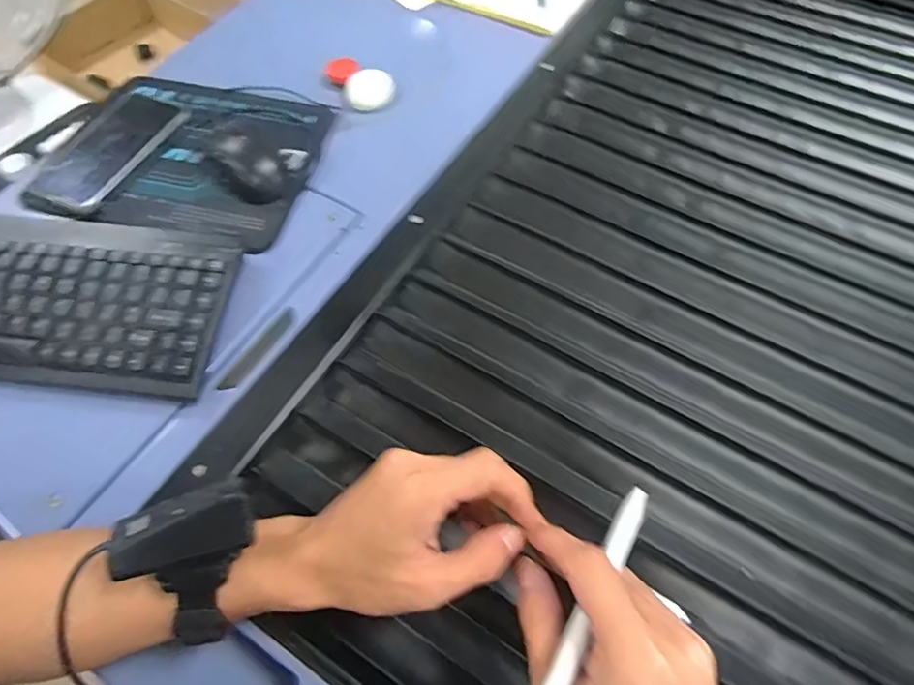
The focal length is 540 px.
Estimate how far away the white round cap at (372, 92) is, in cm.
61.9
